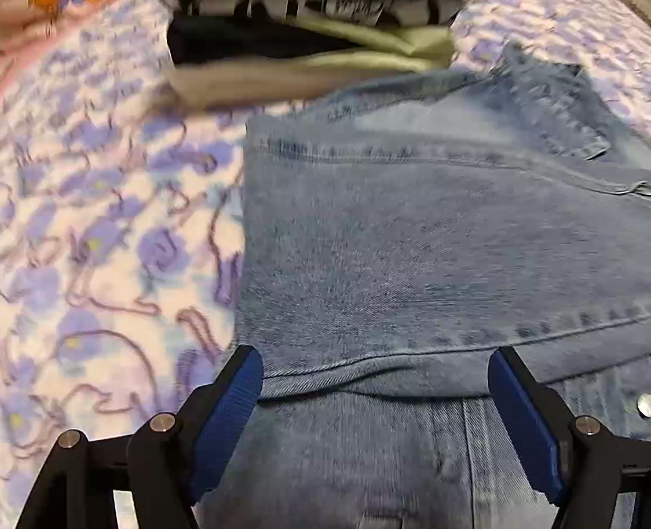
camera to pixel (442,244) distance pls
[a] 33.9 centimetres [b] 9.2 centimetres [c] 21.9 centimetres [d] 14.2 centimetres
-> [c]
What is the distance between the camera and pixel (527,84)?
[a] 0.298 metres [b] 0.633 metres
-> [a]
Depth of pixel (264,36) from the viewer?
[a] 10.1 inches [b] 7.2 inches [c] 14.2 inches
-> [a]
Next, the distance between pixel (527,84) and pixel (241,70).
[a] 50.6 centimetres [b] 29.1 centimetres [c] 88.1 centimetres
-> [b]
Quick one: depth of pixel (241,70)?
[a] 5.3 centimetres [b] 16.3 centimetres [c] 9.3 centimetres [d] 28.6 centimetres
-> [d]
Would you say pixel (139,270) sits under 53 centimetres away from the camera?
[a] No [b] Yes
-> [b]
